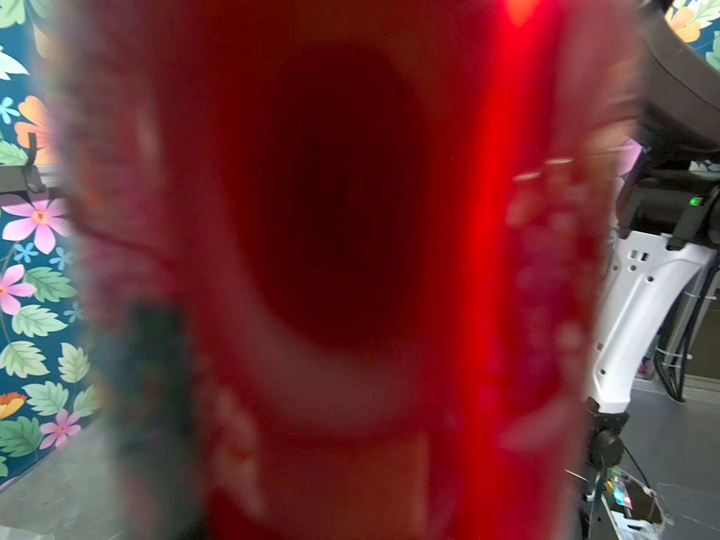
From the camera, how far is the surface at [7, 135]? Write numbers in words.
three hundred ninety-nine millimetres

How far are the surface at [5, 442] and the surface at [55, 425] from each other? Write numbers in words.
sixty-two millimetres

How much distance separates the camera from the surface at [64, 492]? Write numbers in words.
four hundred ten millimetres

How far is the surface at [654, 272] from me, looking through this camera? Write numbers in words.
three hundred three millimetres

